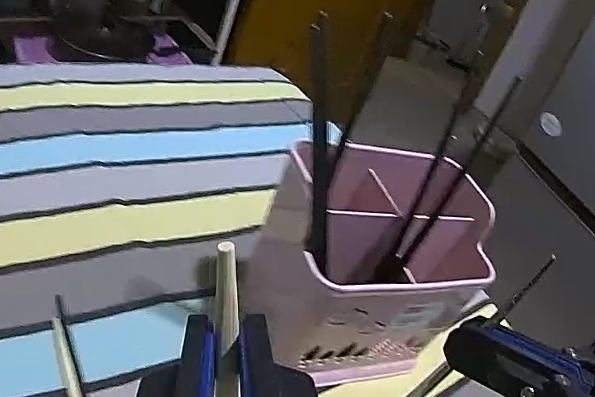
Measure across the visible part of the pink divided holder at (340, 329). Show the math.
True size ≈ 17.7 cm
Edge pixels: (328, 384), (415, 153)
Apparent size = √((415 − 328)² + (384 − 153)²) = 247 px
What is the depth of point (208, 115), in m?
0.57
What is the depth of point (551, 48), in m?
2.39
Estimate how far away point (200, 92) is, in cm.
61.2
